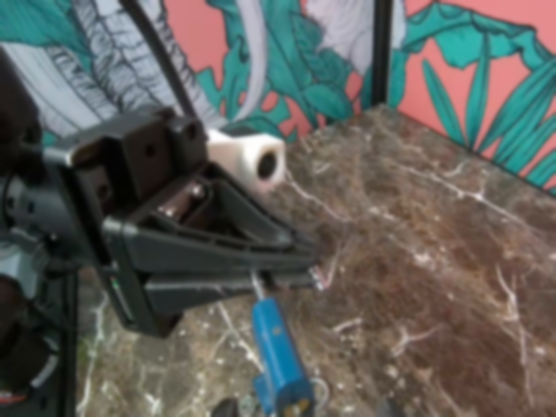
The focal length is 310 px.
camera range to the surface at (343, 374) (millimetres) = 327
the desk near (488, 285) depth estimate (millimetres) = 370
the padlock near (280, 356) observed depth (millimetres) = 100
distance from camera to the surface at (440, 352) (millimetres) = 324
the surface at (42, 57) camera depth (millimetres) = 514
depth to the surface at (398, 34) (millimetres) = 692
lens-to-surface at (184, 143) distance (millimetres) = 159
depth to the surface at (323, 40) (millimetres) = 686
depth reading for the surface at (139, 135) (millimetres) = 142
